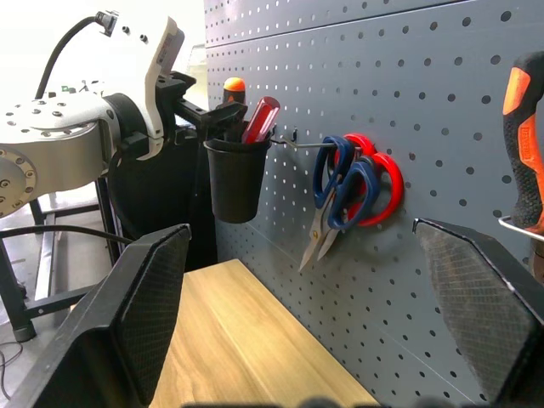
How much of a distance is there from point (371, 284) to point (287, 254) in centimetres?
16.2

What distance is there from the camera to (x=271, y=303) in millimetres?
518

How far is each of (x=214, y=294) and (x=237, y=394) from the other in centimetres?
18.9

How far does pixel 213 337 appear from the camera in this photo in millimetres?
447

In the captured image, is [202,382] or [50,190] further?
[202,382]

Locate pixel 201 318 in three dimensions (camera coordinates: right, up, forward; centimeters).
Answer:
(-9.8, -16.5, 48.1)

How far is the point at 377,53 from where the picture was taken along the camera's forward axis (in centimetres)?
28.9

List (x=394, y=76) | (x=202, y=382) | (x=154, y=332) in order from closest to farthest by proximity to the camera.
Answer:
(x=154, y=332), (x=394, y=76), (x=202, y=382)

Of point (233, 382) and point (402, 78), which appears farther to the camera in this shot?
point (233, 382)

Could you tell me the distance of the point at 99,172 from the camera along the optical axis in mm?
265

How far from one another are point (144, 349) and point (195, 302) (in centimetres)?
47.1

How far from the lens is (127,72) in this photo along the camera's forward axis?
0.900 ft

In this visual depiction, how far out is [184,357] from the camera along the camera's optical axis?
16.36 inches

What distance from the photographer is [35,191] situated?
0.757ft

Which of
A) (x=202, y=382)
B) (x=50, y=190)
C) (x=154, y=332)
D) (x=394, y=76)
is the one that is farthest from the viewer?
(x=202, y=382)

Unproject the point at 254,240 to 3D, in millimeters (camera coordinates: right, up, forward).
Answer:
(-25, -62, 577)

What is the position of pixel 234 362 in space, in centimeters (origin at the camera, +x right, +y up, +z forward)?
(-4.3, -19.5, 40.9)

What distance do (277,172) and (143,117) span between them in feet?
0.726

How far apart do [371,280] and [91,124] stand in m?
0.286

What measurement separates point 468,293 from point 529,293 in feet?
0.050

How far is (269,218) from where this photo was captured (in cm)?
51.3

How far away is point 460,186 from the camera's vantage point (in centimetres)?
24.2

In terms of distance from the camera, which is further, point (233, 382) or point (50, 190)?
point (233, 382)
